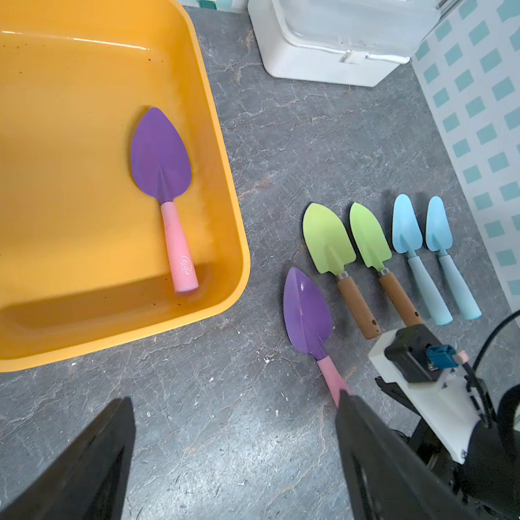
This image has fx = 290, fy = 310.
Should a hand pushing the boxed purple shovel toward the gripper rest on its right side, camera's view? no
Suppose a sheet of paper hides the photo's right half. Would most of the boxed purple shovel be hidden? no
